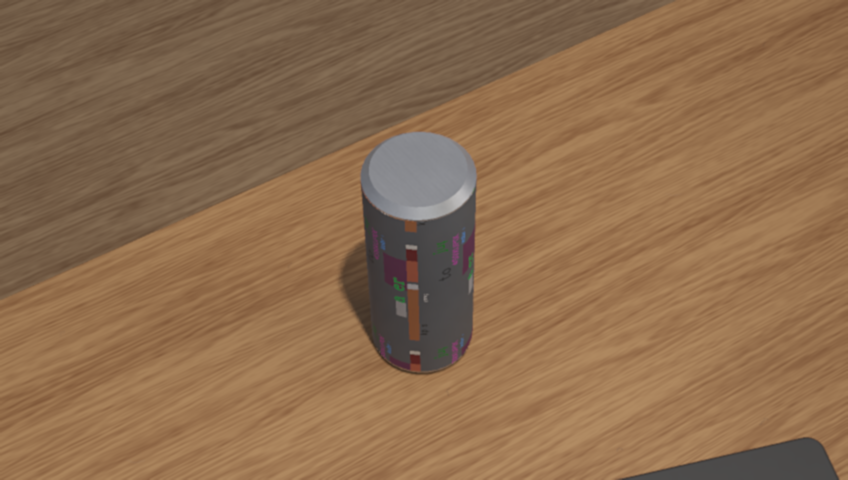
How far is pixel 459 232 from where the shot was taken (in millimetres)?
638

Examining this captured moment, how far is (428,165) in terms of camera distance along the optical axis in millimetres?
633

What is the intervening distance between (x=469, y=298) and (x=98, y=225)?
1.093 metres

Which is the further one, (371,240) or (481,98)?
(481,98)

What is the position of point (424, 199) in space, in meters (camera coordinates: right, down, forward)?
(0.000, -0.018, 0.621)

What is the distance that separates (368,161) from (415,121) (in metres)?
0.200

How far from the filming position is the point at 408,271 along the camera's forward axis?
2.132ft

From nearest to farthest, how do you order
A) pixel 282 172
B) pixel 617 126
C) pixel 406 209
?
pixel 406 209 < pixel 617 126 < pixel 282 172

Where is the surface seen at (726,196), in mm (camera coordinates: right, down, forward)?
(173, -25, 793)

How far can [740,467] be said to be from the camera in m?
0.673

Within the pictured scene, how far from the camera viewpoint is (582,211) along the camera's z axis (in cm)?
78.8

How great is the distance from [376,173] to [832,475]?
26.4cm

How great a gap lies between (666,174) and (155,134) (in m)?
1.106

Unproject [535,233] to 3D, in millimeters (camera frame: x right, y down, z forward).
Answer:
(62, -4, 778)

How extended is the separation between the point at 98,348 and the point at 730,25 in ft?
1.437

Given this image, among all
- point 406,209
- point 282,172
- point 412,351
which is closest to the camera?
point 406,209

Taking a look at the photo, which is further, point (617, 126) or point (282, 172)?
point (282, 172)

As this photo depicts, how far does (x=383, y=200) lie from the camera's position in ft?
2.041

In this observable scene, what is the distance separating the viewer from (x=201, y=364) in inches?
28.66

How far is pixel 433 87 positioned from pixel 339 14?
0.192 m

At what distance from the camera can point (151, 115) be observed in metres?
1.812

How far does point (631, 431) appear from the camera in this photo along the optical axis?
0.700 m

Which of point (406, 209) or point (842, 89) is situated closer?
point (406, 209)
